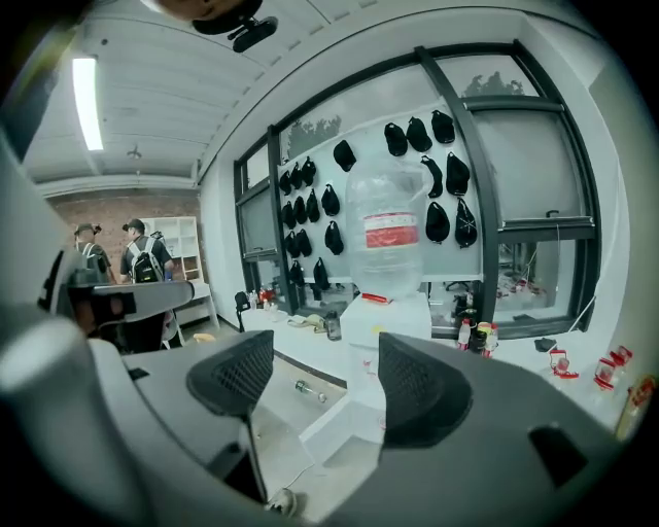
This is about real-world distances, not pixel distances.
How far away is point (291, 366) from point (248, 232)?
1692mm

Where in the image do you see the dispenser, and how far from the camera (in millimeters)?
(385, 319), 446 millimeters

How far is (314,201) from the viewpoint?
4.286ft

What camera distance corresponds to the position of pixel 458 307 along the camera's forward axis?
2.927ft

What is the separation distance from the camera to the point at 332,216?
1.270 m

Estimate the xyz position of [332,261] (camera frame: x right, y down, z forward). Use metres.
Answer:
(0.020, 0.030, 1.336)

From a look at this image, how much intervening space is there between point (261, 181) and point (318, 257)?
3.747 feet

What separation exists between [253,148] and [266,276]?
1760 millimetres

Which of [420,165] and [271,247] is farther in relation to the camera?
[271,247]

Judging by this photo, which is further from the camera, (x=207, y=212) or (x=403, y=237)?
(x=207, y=212)

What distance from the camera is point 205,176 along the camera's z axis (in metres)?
2.150

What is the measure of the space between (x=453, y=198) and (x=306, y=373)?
1.732 metres

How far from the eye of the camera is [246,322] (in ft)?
5.649

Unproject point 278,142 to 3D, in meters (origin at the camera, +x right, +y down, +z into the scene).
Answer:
(-0.587, -1.330, 1.503)

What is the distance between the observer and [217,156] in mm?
1768

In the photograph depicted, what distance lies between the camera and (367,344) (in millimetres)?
478

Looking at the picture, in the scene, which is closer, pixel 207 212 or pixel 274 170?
pixel 274 170

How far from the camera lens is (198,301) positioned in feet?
7.345
